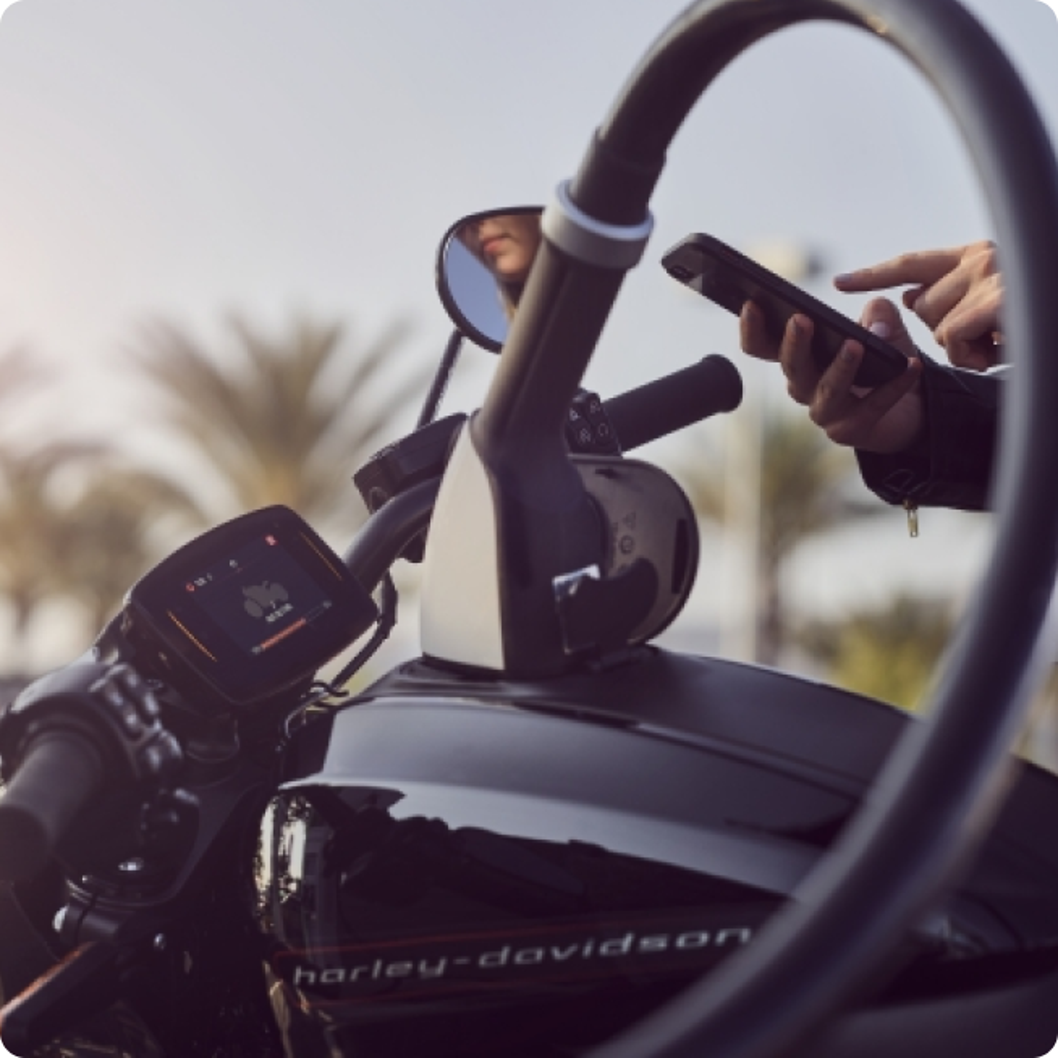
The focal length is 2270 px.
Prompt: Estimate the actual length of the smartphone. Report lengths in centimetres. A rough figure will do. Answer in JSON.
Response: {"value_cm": 14}

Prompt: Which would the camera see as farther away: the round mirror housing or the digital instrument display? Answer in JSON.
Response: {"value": "round mirror housing"}

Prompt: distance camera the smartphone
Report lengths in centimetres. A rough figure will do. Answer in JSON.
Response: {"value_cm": 123}

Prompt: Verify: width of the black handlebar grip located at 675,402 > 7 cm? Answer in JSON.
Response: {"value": false}

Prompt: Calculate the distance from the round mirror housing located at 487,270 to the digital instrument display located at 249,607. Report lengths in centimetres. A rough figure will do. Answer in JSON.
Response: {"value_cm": 33}

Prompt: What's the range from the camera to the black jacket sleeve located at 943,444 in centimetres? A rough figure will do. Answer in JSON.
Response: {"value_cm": 128}

